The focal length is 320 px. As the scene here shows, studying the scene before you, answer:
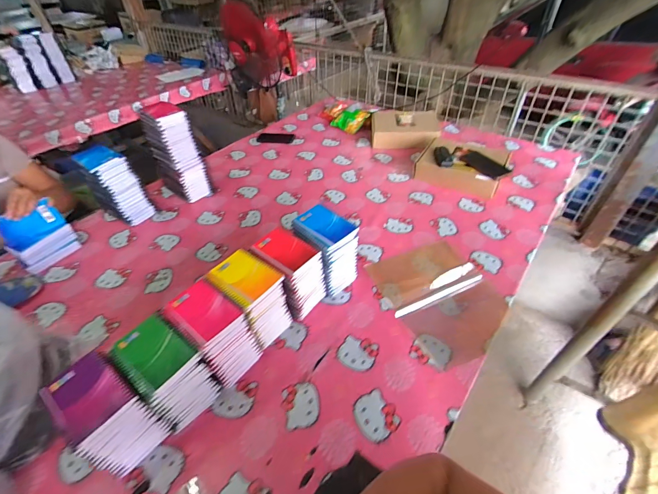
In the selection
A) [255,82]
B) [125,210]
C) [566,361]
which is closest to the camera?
[125,210]

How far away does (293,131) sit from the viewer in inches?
59.65

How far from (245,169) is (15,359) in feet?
2.984

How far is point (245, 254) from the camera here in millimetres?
687

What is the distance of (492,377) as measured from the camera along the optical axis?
1504mm

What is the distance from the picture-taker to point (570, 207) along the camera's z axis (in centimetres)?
148.6

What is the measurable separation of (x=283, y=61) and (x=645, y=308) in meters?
2.221

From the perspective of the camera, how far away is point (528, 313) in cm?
184.1

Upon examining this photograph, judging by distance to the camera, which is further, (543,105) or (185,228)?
(543,105)

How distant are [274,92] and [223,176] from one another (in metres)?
1.157

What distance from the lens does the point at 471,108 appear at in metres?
1.465

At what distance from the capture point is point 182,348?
53.8cm

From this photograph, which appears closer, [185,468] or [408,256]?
[185,468]

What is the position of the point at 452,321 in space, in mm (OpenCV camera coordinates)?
(290, 173, 750)

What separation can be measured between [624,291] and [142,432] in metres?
1.417

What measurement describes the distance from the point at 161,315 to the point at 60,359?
0.930 feet

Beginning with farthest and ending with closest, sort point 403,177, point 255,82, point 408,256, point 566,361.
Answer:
1. point 255,82
2. point 566,361
3. point 403,177
4. point 408,256

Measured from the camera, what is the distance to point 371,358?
0.673 m

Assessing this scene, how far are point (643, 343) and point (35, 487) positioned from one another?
2.037m

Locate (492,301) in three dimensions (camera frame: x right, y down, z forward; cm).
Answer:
(38.2, 12.6, 74.6)

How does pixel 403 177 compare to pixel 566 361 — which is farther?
pixel 566 361

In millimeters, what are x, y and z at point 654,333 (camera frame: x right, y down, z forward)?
(1308, 349, 1287)

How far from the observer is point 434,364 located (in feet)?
2.174
